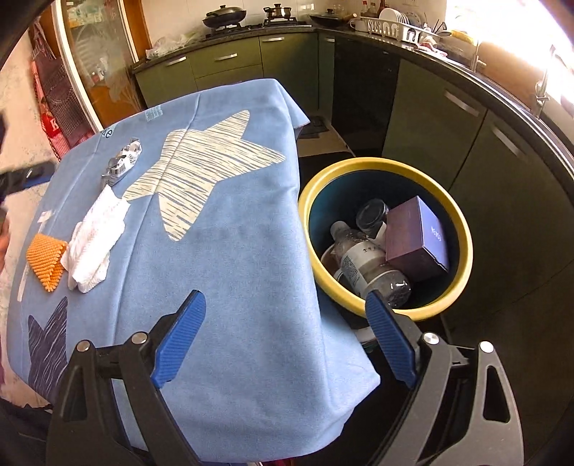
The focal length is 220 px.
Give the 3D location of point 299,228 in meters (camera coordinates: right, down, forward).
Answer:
(0.012, -0.006, 0.187)

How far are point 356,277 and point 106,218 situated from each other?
315 mm

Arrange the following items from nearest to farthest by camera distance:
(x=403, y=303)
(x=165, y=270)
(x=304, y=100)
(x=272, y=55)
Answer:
1. (x=165, y=270)
2. (x=403, y=303)
3. (x=272, y=55)
4. (x=304, y=100)

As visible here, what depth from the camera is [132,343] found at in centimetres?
6.2

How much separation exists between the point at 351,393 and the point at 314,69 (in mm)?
1716

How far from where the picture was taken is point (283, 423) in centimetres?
10.4

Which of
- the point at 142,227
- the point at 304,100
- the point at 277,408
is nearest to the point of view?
the point at 277,408

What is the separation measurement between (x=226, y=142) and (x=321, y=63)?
1415mm

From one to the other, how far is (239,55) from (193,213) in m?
1.46

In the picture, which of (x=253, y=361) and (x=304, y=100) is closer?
(x=253, y=361)

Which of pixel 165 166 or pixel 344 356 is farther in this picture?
pixel 165 166

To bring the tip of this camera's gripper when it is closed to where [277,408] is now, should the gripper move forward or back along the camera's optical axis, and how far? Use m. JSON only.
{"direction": "back", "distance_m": 0.019}

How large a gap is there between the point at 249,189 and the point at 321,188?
0.11 metres

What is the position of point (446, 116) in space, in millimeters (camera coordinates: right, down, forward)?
(483, -354, 452)

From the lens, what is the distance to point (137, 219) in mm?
207

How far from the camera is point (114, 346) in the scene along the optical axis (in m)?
0.06

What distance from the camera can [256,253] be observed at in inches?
6.83

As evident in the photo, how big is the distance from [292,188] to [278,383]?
6.63 inches

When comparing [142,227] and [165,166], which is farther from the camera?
[165,166]

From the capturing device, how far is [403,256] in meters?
0.22

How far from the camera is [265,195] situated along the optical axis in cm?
20.7

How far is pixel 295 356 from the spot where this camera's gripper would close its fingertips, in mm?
44

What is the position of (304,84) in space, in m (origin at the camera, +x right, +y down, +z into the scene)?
(0.143, -1.101, 1.332)

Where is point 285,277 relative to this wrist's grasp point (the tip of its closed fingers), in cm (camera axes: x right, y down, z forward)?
(0.0, -0.5, 3.2)

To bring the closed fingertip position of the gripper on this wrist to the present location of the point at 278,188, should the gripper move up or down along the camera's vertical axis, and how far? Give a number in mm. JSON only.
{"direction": "up", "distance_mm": 82}

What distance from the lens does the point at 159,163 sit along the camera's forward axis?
260 millimetres

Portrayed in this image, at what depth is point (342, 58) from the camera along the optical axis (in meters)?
0.90
